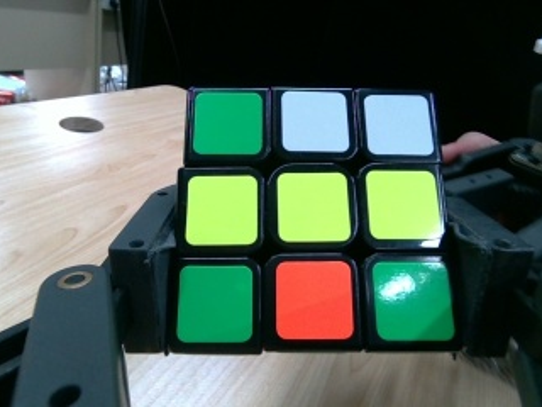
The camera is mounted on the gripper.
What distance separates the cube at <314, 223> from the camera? Approximately 8.5 cm.
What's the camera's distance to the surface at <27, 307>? It's about 21.0 cm away.
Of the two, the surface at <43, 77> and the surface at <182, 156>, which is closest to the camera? Going with the surface at <182, 156>.
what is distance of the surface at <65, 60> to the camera 157.0 cm, roughly.
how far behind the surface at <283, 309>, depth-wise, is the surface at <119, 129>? Estimated 36.6 cm.
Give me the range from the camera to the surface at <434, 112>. 9.2 cm.
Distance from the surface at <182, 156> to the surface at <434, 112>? Close to 36.4 cm.
